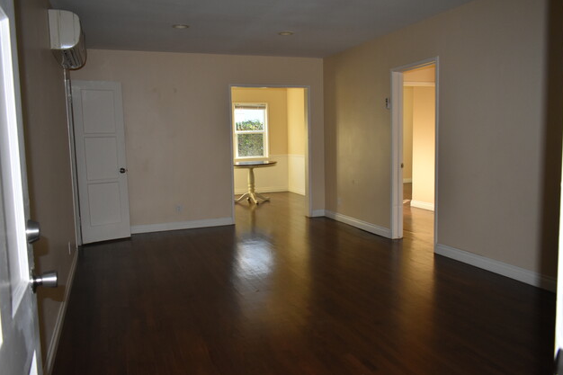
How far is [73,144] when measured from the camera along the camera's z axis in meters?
5.49

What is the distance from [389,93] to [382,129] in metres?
0.47

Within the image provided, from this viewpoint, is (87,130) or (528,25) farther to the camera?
(87,130)

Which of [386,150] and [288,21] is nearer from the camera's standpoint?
[288,21]

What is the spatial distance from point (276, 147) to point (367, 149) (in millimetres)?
4652

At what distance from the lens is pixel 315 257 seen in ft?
15.9

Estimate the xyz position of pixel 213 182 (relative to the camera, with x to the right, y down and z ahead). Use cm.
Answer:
(-105, -8, 667)

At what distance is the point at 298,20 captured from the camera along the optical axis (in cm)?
467

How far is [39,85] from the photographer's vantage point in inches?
120

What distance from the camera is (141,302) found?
360 cm

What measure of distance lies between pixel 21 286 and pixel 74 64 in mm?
4359

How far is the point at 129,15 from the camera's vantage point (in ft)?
14.3

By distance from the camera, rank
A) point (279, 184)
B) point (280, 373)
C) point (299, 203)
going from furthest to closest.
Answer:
point (279, 184), point (299, 203), point (280, 373)

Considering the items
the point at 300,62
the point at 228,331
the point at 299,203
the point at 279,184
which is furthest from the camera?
the point at 279,184

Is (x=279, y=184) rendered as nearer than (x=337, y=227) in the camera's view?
No

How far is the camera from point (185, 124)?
21.1 ft

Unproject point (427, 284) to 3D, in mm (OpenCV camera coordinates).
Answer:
(1301, 864, 3868)

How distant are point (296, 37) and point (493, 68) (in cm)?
243

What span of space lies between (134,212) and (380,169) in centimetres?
354

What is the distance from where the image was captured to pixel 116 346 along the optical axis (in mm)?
2837

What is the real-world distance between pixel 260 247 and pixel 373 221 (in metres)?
1.69

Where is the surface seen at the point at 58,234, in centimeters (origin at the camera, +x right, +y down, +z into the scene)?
(-176, 37, 340)

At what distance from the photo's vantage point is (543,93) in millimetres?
3595
